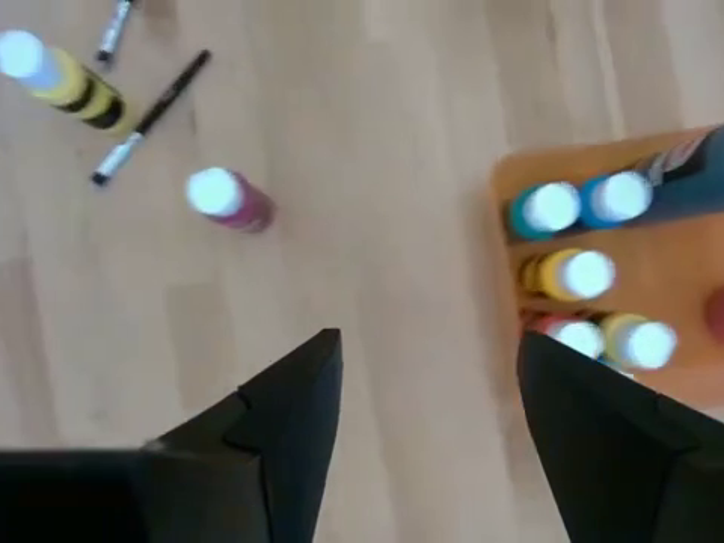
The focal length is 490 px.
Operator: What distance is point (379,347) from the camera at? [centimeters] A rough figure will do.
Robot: 38 cm
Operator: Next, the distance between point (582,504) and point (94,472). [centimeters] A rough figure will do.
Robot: 7 cm
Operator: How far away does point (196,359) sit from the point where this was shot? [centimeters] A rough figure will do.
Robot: 38 cm
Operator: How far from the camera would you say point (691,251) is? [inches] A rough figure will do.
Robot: 15 in
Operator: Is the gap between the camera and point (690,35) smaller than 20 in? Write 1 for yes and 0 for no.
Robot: 1
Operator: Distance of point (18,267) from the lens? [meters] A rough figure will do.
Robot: 0.38 m
